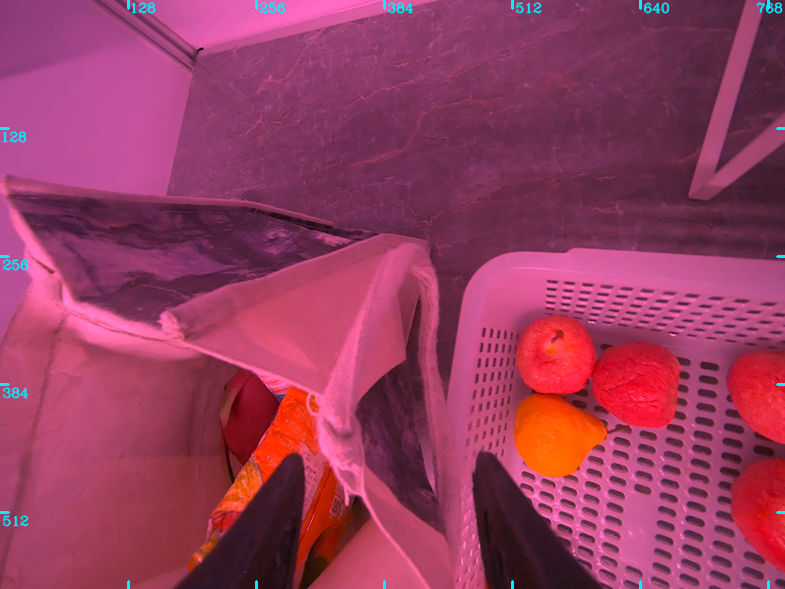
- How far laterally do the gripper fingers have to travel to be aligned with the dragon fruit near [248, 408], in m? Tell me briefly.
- 0.124 m left, approximately.
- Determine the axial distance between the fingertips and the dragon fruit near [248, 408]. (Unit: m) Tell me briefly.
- About 0.161 m along the axis.
